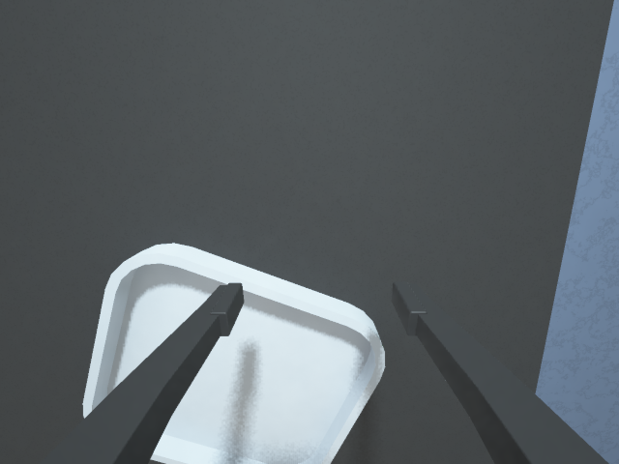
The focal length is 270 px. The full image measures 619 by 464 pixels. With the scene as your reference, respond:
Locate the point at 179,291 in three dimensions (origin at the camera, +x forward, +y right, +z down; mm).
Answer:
(205, -99, 45)

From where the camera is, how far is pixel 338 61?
16.2 cm

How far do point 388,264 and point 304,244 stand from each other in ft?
0.212

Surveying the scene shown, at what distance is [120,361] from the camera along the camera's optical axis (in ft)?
0.735

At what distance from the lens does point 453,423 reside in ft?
0.803

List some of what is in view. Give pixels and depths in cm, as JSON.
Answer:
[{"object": "tray", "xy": [251, 374], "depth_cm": 22.7}]

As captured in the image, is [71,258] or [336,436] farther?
[336,436]

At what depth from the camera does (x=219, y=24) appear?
0.157 m

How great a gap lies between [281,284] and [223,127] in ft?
0.375

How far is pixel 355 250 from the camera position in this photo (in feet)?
0.647

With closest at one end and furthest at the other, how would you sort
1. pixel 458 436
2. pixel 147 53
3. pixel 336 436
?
1. pixel 147 53
2. pixel 336 436
3. pixel 458 436

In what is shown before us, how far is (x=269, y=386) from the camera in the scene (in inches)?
9.06

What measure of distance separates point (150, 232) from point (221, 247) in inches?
2.03

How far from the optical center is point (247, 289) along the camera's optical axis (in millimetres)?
185

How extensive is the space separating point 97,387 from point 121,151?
18.5 cm

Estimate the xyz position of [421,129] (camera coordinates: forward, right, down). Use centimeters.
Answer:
(17.3, 7.2, -6.6)

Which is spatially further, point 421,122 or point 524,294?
point 524,294

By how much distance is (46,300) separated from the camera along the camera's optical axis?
0.211 meters
